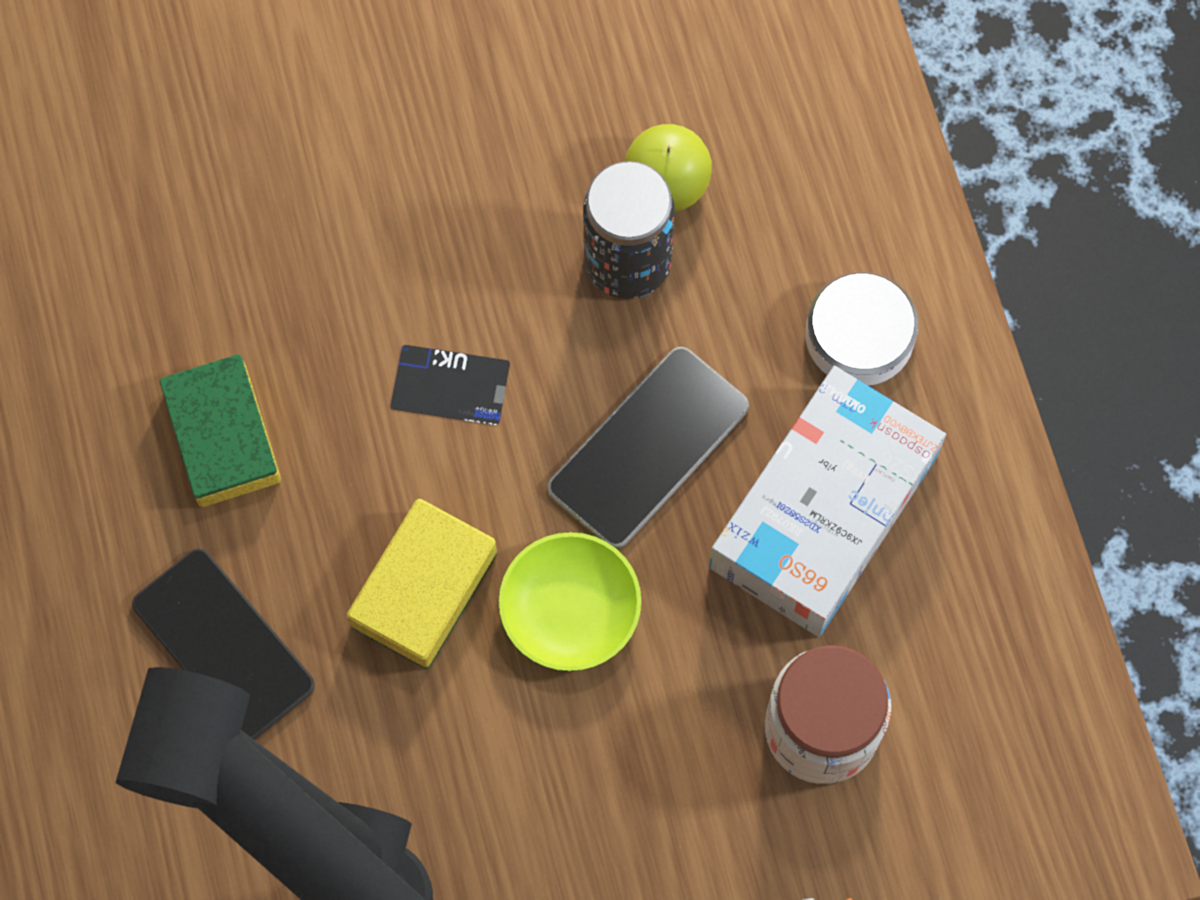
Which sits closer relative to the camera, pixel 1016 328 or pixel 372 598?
pixel 372 598

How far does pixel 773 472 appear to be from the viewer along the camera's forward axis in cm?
192.9

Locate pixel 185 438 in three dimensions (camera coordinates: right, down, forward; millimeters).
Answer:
(-315, -9, 1967)

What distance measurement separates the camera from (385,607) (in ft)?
6.30

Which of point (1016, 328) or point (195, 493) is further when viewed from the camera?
point (1016, 328)

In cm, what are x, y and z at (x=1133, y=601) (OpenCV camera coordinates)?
(56.5, 16.1, 274.0)

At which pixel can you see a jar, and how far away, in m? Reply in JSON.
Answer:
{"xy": [827, 714], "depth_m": 1.828}

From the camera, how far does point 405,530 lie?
1.94m

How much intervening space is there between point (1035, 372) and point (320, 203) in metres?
1.04

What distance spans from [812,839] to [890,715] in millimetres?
111

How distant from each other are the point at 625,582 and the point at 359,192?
1.272 ft

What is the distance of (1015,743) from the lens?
192.4cm

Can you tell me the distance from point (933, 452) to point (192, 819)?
0.61m

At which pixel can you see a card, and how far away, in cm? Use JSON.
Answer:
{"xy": [450, 384], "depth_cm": 201.1}

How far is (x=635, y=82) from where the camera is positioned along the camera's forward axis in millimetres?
2090

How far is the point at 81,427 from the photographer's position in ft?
6.57

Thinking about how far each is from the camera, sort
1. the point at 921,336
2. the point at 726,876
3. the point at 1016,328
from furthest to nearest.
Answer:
1. the point at 1016,328
2. the point at 921,336
3. the point at 726,876

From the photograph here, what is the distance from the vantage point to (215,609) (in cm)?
194.9

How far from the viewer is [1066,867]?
6.218 feet
